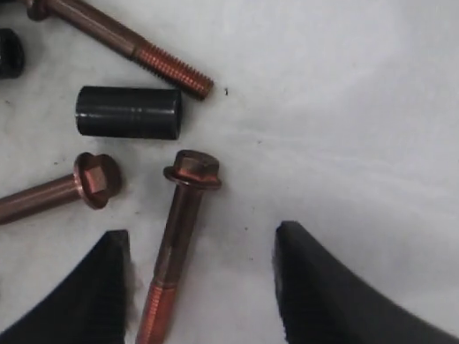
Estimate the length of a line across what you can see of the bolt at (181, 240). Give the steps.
Actual span: about 6.8 cm
Opposite edges: (166, 335), (196, 151)
Apparent span = sqrt((196 - 166)^2 + (335 - 151)^2) = 186 px
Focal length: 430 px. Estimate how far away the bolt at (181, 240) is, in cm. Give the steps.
Depth = focal length * actual span / apparent span = 430 * 6.8 / 186 = 15.7 cm
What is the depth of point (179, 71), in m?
0.144
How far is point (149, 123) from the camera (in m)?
0.139
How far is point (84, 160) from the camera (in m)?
0.144
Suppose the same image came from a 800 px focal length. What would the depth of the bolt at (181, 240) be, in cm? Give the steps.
Depth = focal length * actual span / apparent span = 800 * 6.8 / 186 = 29.2 cm
